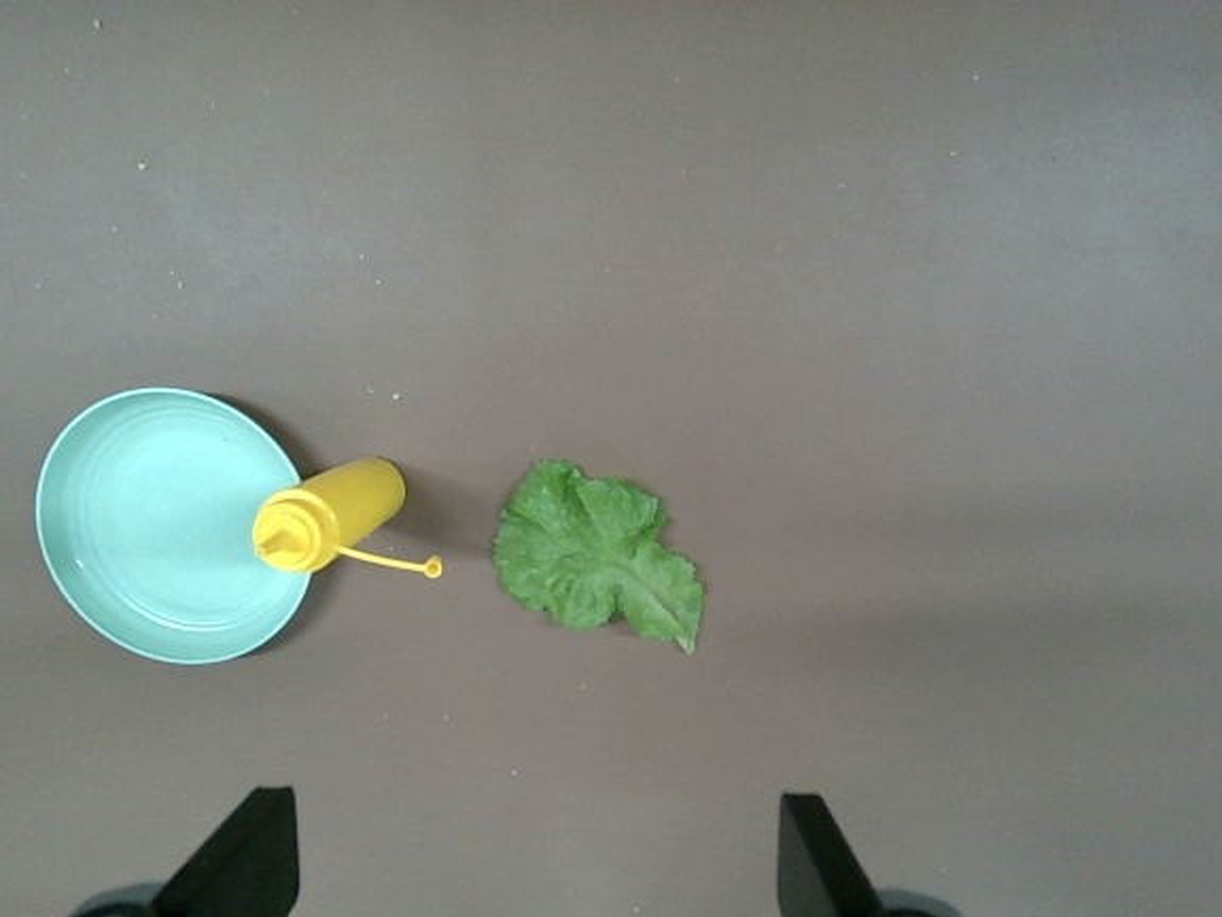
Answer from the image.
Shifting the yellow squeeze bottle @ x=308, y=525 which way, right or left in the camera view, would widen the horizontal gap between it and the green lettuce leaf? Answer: left
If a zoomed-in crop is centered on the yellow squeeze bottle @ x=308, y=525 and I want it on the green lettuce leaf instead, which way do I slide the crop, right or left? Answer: right
